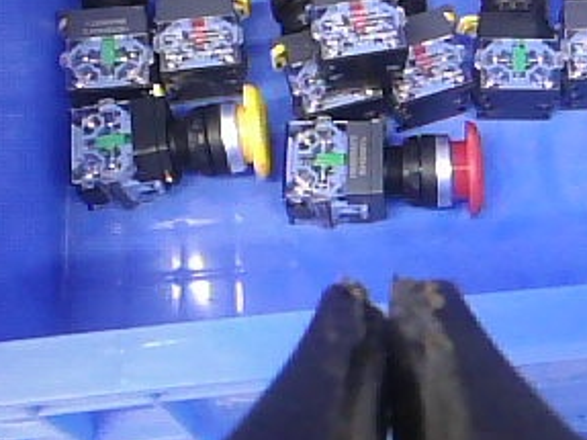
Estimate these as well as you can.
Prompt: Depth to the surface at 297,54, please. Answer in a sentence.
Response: The distance from the camera to the surface at 297,54 is 402 mm.

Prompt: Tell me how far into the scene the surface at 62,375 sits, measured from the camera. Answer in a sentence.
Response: The range from the camera to the surface at 62,375 is 229 mm.

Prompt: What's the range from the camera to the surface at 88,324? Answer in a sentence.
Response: Seen from the camera, the surface at 88,324 lies at a depth of 397 mm.

